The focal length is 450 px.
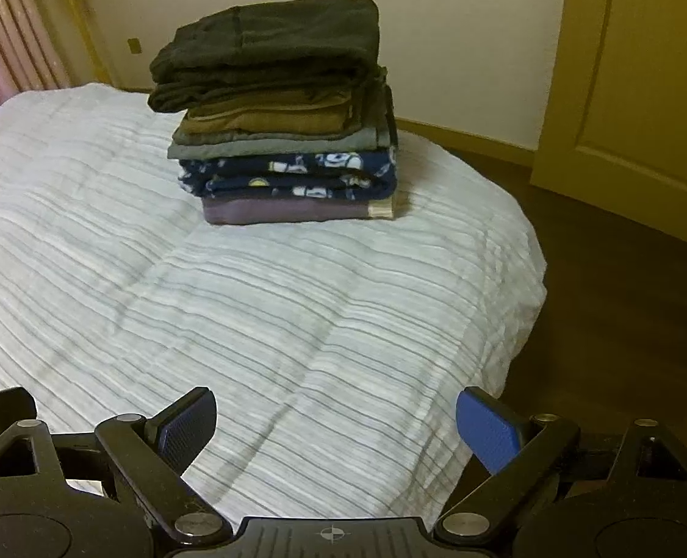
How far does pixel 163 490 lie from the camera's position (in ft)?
0.215

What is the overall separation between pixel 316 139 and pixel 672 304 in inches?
48.95

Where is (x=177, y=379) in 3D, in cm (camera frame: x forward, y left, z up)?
(52.9, 20.5, -12.3)

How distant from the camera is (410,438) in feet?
1.450

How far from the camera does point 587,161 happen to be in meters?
1.278

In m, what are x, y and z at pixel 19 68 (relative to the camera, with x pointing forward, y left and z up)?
(1.502, 1.450, 0.955)

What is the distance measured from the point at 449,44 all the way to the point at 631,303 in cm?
97.1

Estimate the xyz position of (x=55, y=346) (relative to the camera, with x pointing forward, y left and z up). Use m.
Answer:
(0.618, 0.458, -0.105)

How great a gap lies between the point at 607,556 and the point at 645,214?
5.307 feet

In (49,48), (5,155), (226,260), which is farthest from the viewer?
(49,48)

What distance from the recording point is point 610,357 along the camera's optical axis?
1.073 metres

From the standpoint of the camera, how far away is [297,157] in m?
0.547

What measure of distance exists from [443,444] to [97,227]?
68.4 cm

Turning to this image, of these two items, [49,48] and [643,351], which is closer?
[643,351]

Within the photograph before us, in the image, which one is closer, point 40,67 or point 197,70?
point 197,70

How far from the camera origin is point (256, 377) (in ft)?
1.638

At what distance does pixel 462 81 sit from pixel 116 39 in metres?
1.570

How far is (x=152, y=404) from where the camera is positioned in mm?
525

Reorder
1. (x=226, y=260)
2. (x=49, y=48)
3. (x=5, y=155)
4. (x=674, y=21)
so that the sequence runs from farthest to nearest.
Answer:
(x=49, y=48), (x=5, y=155), (x=674, y=21), (x=226, y=260)

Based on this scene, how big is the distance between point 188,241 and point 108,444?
62.3 cm

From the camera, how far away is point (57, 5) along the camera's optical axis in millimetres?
1525

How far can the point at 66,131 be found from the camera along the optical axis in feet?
3.246

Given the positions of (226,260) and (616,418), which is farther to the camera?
(616,418)
